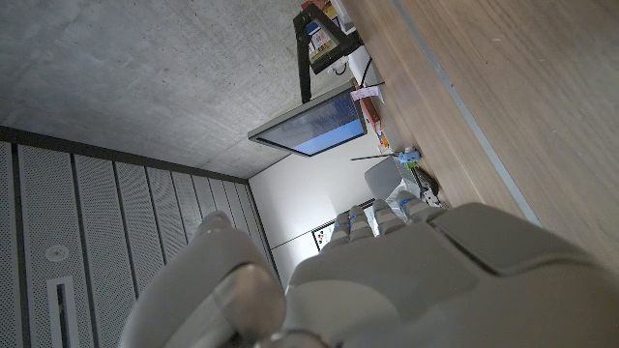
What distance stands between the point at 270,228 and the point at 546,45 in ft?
8.637

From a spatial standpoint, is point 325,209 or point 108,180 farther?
point 325,209

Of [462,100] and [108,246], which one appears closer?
[462,100]

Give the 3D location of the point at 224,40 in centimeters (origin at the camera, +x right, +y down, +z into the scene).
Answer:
(-43.7, -68.0, 109.5)

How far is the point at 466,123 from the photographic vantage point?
28.1cm

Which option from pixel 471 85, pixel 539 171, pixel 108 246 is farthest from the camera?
pixel 108 246

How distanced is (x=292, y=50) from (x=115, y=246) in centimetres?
148.0

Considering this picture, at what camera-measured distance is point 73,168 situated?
119.8cm

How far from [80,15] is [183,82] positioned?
17.28 inches

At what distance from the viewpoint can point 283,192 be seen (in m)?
2.635

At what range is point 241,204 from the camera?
8.120 feet

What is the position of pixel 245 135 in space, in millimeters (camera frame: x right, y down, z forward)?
(-586, -404, 1922)

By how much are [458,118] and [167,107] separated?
152.2cm

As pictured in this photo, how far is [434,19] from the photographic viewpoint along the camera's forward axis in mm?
250

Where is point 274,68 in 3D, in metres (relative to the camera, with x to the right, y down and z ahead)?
(-0.234, -0.693, 1.384)

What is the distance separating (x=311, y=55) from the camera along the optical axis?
1.065m

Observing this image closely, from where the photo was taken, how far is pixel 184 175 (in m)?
1.896

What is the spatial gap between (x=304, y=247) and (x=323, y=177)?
790 millimetres

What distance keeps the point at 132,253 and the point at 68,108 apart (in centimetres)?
77.2

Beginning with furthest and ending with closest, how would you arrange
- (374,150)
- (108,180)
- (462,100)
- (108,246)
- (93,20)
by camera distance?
(374,150)
(108,180)
(108,246)
(93,20)
(462,100)

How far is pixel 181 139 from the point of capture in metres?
1.618

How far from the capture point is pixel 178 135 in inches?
61.72

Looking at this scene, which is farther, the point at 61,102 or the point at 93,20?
the point at 61,102
